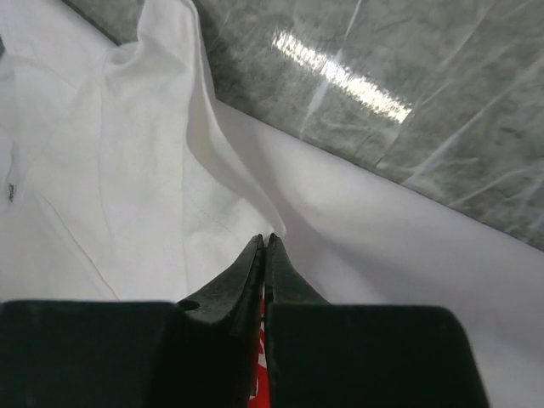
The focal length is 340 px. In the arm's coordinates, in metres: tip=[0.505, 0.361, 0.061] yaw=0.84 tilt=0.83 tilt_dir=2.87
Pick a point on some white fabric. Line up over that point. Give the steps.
White fabric: at (148, 182)
Spot straight below the gripper: (291, 231)
Offset right in the image ≈ -0.097 m
Offset up in the image ≈ 0.022 m
Image right, in the arm's axes = (cos(yaw), sin(yaw)) = (cos(0.84), sin(0.84)) = (0.667, 0.745)
Image up, in the arm's axes = (-sin(yaw), cos(yaw)) = (-0.745, 0.667)
Move = offset right × image right + offset up × image up = -0.097 × (0.667, 0.745) + 0.022 × (-0.745, 0.667) = (-0.081, -0.058) m
Goal = tip + move = (0.505, 0.361) + (-0.081, -0.058) = (0.424, 0.303) m
Distance to move = √((-0.081)² + (-0.058)²) = 0.100 m
Lined up already (within 0.02 m)? 0.100 ≥ 0.02, so no
